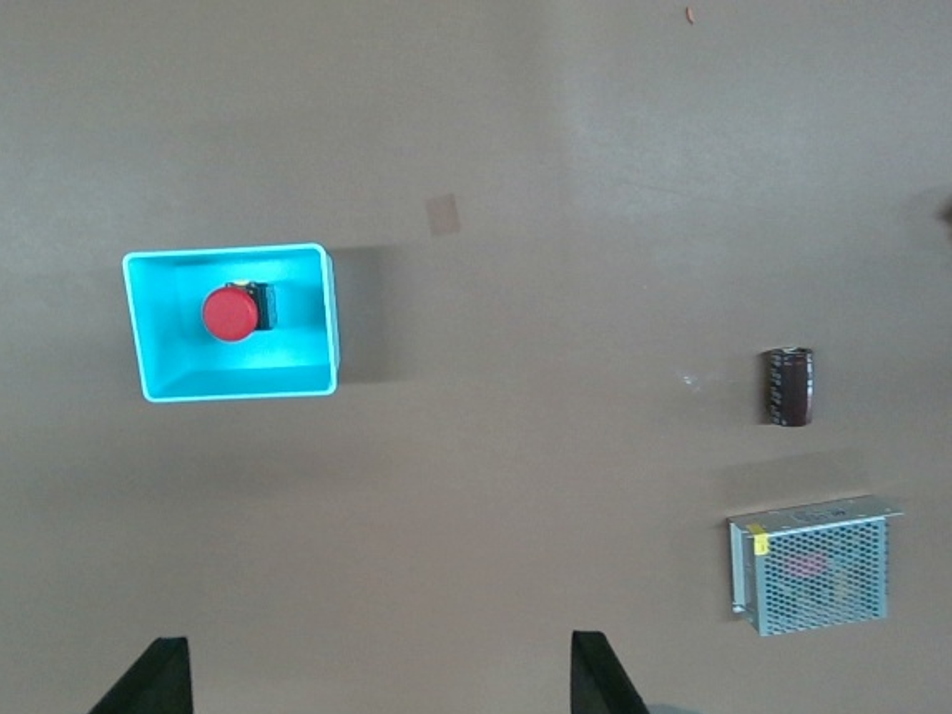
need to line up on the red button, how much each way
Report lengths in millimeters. 127 left / 103 up
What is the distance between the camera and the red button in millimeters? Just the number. 449
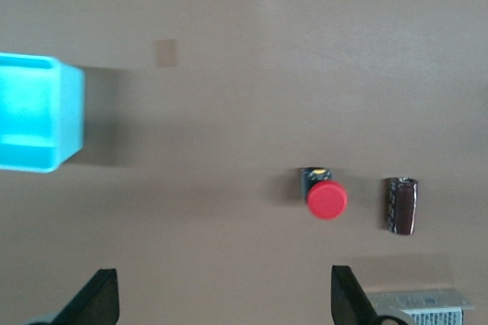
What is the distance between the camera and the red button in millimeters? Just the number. 345
